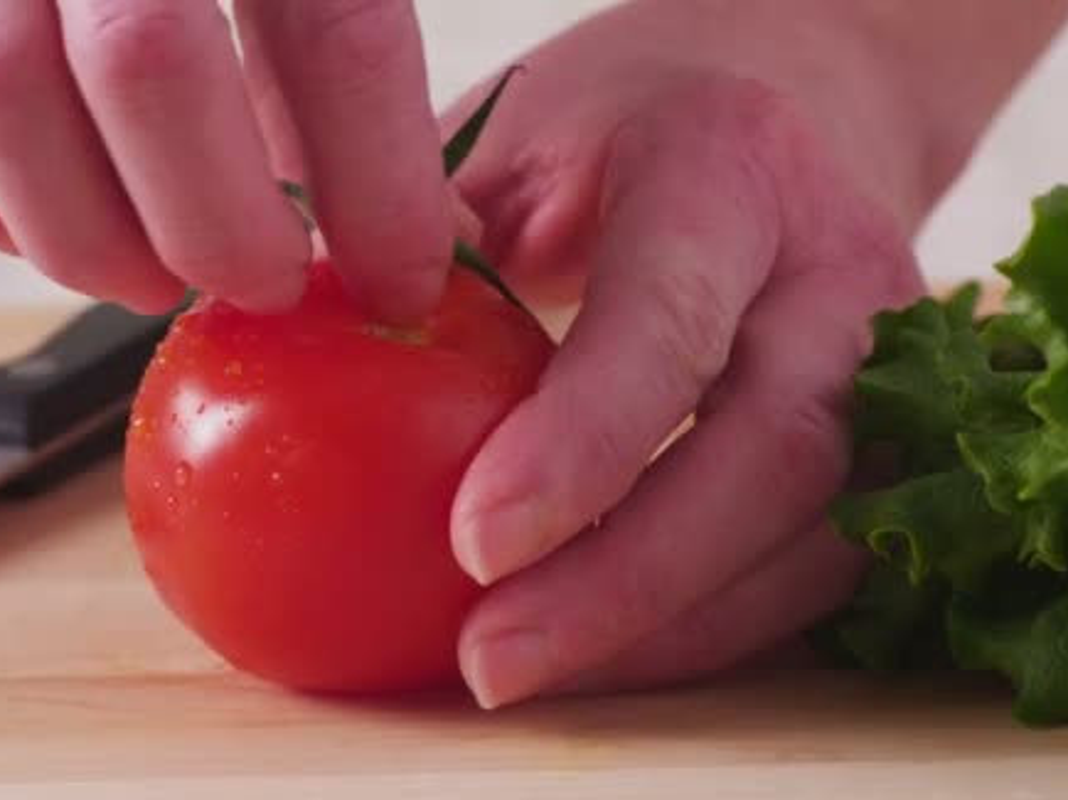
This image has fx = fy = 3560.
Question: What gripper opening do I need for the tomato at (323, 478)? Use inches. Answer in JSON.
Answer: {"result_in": 3}

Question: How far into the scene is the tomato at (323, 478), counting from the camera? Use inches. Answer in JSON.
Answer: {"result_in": 22}

